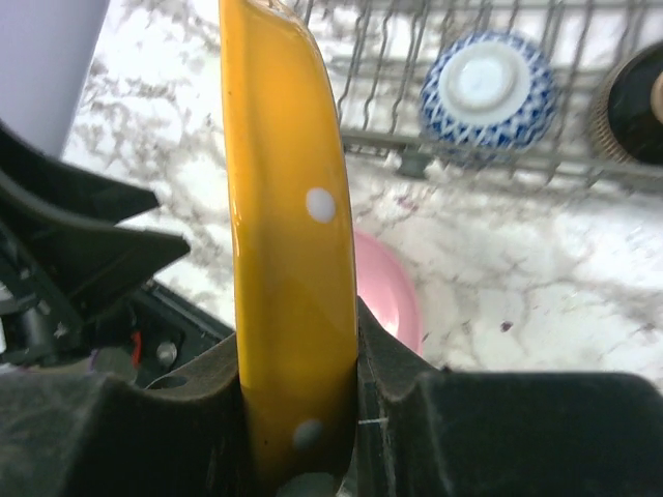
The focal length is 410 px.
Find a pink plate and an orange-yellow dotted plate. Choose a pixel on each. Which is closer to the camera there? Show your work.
Pink plate: at (385, 287), depth ≈ 38.4 cm
Orange-yellow dotted plate: at (295, 290), depth ≈ 7.4 cm
Depths: 7.4 < 38.4
Closer to the camera: orange-yellow dotted plate
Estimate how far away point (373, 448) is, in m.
0.056
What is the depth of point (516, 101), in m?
0.306
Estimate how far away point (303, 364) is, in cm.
7.7
